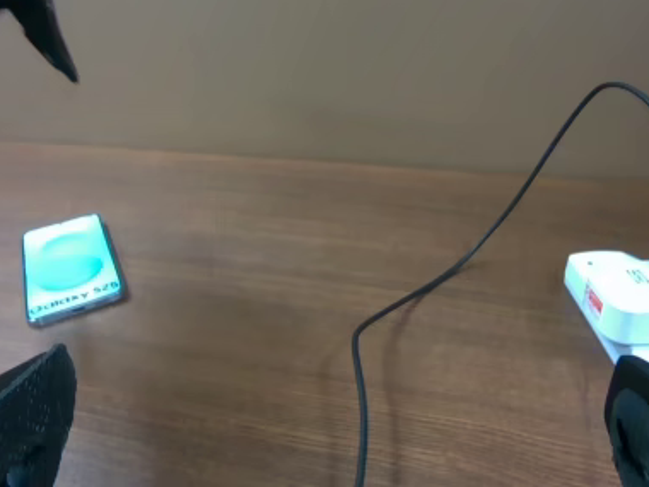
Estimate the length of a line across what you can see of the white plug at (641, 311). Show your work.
Real span ≈ 5.1 cm
Endpoints: (641, 260), (641, 344)
Apparent span = 344 − 260 = 84 px
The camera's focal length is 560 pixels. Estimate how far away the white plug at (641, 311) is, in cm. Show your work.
Distance = focal length × real span ÷ apparent span = 560 × 5.1 ÷ 84 = 34.0 cm
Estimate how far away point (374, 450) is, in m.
0.296
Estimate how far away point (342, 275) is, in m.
0.442
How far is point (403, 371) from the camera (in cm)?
34.7
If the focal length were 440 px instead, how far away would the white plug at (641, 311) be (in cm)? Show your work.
Distance = focal length × real span ÷ apparent span = 440 × 5.1 ÷ 84 = 26.7 cm
